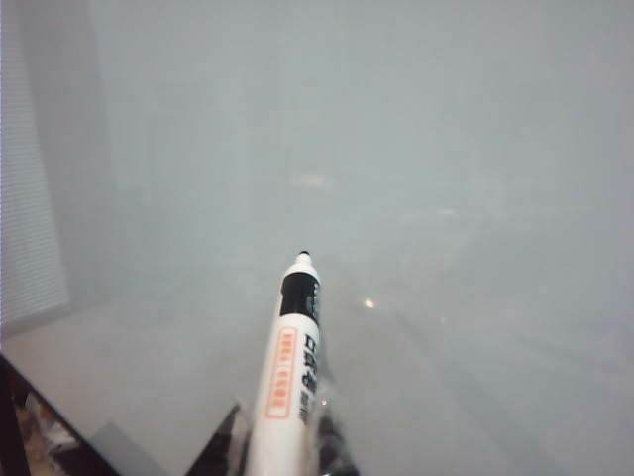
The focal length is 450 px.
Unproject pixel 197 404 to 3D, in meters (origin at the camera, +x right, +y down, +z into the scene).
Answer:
(-0.123, 0.164, 0.443)

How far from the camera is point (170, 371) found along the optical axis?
1.495ft

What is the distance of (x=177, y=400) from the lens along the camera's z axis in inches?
18.15

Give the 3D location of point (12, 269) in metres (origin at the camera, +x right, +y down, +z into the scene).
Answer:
(-0.390, 0.041, 0.568)

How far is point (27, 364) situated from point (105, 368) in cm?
19.0

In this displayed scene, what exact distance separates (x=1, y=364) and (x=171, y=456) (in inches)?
12.94

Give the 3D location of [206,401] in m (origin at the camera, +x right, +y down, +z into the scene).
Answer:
(-0.111, 0.158, 0.434)

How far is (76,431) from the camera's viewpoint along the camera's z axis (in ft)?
1.943

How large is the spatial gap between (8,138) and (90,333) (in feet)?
0.778

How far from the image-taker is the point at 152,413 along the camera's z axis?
1.605ft

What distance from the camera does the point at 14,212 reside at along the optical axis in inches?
21.08

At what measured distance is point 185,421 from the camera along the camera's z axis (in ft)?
1.512

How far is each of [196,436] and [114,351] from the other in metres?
0.137

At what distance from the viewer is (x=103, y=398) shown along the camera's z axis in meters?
0.539

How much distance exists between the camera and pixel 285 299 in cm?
14.2

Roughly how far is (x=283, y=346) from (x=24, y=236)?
55.8cm

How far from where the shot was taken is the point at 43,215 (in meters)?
0.544
